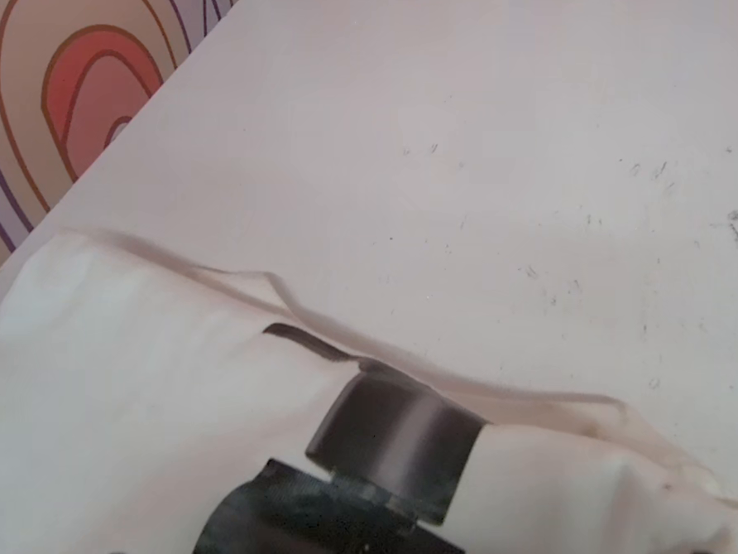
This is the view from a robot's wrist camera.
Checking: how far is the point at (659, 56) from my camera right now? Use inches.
About 11.7 in.
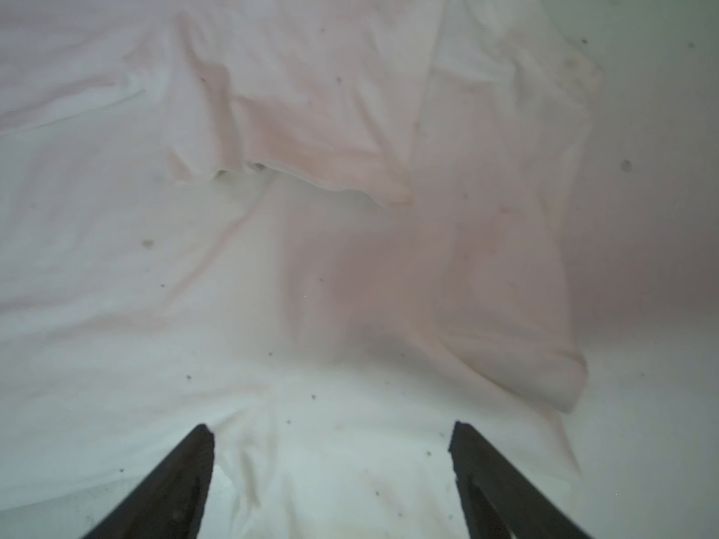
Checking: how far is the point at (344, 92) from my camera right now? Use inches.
About 7.3 in.
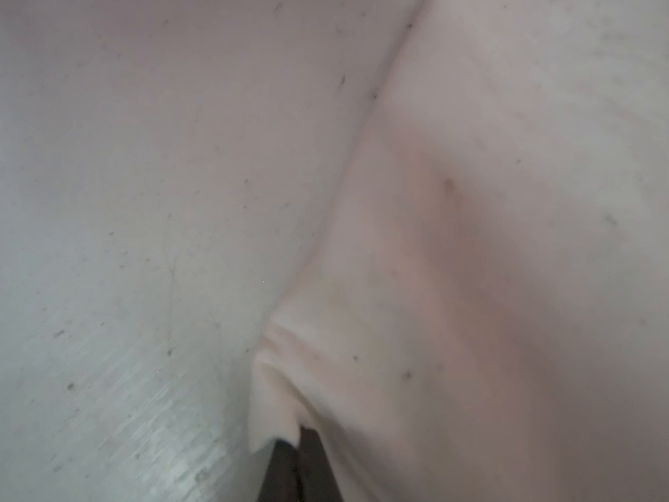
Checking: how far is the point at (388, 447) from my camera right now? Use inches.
About 4.0 in.
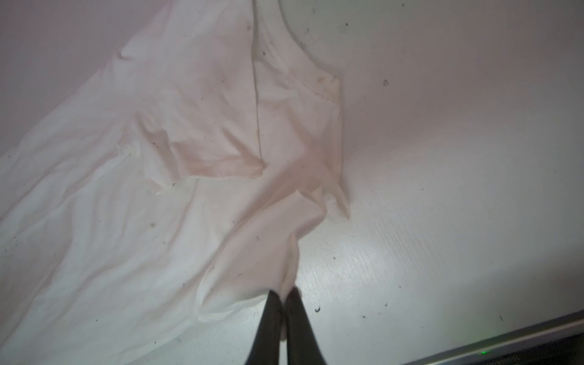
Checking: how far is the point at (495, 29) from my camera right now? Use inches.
About 7.4 in.
